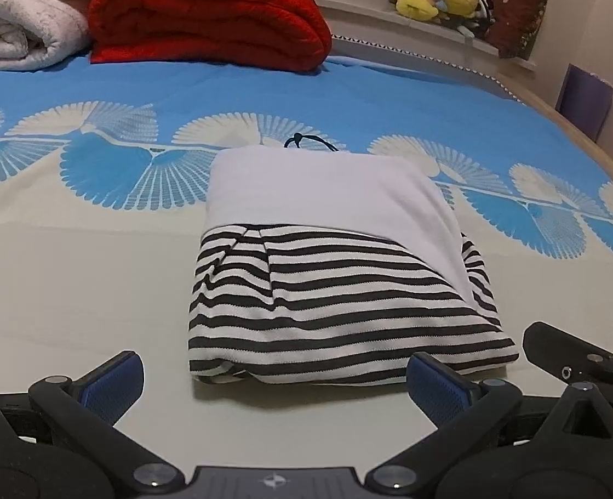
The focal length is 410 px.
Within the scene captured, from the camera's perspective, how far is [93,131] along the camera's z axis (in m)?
0.54

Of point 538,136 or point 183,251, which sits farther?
point 538,136

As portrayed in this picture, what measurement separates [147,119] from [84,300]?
0.38 metres

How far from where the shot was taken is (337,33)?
51.16 inches

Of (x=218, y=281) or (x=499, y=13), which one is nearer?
(x=218, y=281)

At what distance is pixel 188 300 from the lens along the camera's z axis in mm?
349

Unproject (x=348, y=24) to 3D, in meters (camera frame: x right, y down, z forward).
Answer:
(0.159, -0.792, 1.284)

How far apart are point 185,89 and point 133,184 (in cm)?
34.9

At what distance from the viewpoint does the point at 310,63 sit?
904mm

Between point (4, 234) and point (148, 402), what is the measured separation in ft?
0.85

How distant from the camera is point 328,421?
0.29 m

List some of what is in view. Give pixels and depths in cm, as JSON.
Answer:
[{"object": "red blanket", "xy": [207, 17], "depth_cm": 77.3}]

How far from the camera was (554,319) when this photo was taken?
16.78 inches

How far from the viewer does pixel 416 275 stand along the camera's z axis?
333mm

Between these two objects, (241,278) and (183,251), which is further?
(183,251)

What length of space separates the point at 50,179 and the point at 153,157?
0.475ft

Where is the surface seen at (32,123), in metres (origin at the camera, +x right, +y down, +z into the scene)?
(-0.449, -0.212, 0.540)

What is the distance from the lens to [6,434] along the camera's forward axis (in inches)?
2.23
